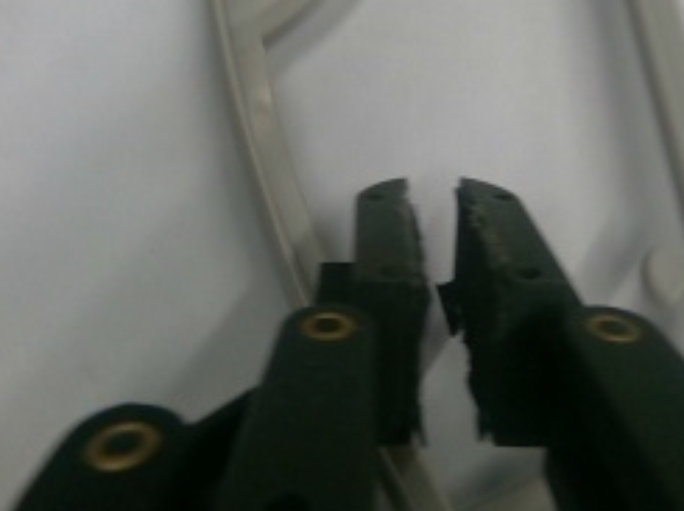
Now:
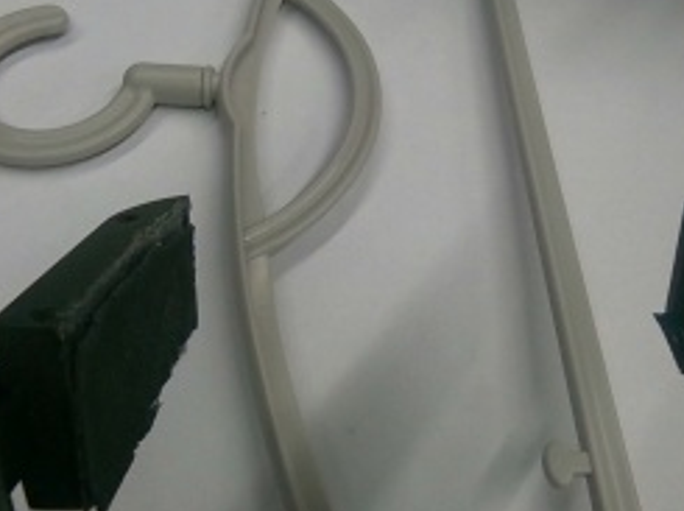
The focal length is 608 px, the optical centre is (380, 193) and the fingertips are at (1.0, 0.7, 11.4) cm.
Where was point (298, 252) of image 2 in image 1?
[305, 37]
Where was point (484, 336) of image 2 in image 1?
[557, 124]
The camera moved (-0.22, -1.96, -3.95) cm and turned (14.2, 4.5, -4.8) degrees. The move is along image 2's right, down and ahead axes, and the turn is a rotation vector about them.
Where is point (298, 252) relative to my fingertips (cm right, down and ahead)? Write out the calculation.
Match in image 1: (305, 37)
Lens distortion: small
With the camera's turn undone = (305, 37) rotated by (-14.2, -4.5, 4.8) degrees = (266, 182)
Disparity in y = 182 − 252 = -70 px
Pixels from centre = 182 − 193 = -11 px
Depth = (focal length × move down − pixels from centre × move ahead) ÷ disparity = (608 × (-1.96) − (-11) × (-3.95)) ÷ (-70) = (-1191.68 − 43.45) ÷ (-70) = -1235.13 ÷ (-70) = 17.6 cm
Right of the camera = (x − centre x) × depth ÷ focal length = (298 − 380) × 17.6 ÷ 608 = -2.4 cm
Down from the camera = (y − centre y) × depth ÷ focal length = (252 − 193) × 17.6 ÷ 608 = 1.7 cm
Offset = (right, down, depth) − fingertips = (-2.4, 1.7, 17.6) − (1.0, 0.7, 11.4) = (-3.4, 1.0, 6.2) cm
Is that point where the fingertips would close? no
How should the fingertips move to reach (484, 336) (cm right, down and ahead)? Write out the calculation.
Match in image 1: (557, 124)
Lens distortion: small
With the camera's turn undone = (557, 124) rotated by (-14.2, -4.5, 4.8) degrees = (506, 288)
Disparity in y = 288 − 336 = -48 px
Pixels from centre = 288 − 193 = 95 px
Depth = (focal length × move down − pixels from centre × move ahead) ÷ disparity = (608 × (-1.96) − 95 × (-3.95)) ÷ (-48) = (-1191.68 − (-375.25)) ÷ (-48) = -816.43 ÷ (-48) = 17.0 cm
Right of the camera = (x − centre x) × depth ÷ focal length = (484 − 380) × 17.0 ÷ 608 = 2.9 cm
Down from the camera = (y − centre y) × depth ÷ focal length = (336 − 193) × 17.0 ÷ 608 = 4.0 cm
Offset = (right, down, depth) − fingertips = (2.9, 4.0, 17.0) − (1.0, 0.7, 11.4) = (1.9, 3.3, 5.6) cm
Is that point where the fingertips would close? no
